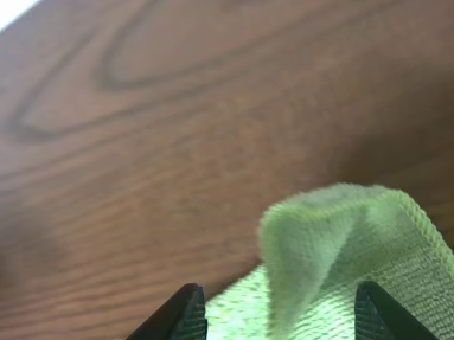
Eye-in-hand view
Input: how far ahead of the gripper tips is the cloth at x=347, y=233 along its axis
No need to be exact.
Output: Estimated 4 cm.
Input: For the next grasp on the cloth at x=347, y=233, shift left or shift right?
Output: I'd say right.
